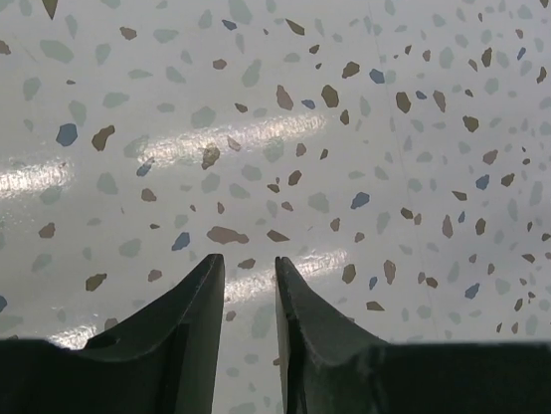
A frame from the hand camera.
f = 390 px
- the depth at the surface at (98, 128)? Roughly is fine. Spell it out.
- two hundred fifty-seven millimetres
- How far is the surface at (443, 288) away from the surface at (98, 128)? Roughly is fine. Spell it out.
- three hundred twelve millimetres
- Estimate the camera's range to the surface at (211, 156). Roughly is fine. Spell it out.
- two hundred eighty-two millimetres
- How much distance separates the camera from the surface at (373, 303)? Roughly is fine. Spell it out.
- three hundred twenty-seven millimetres
- How much further from the lens than the surface at (36, 393) is the surface at (266, 315)? Roughly is fine. Spell it out.
- two hundred sixty-one millimetres
- From where this photo was taken, how far away is the surface at (443, 288)? Roughly is fine. Spell it out.
- three hundred fifty-one millimetres
- The surface at (211, 156) to the surface at (266, 315), how far? Roughly is fine. Spell it out.
- one hundred twenty-six millimetres
- How far back from the lens is the surface at (42, 169)? Roughly is fine. Spell it out.
- two hundred forty-five millimetres
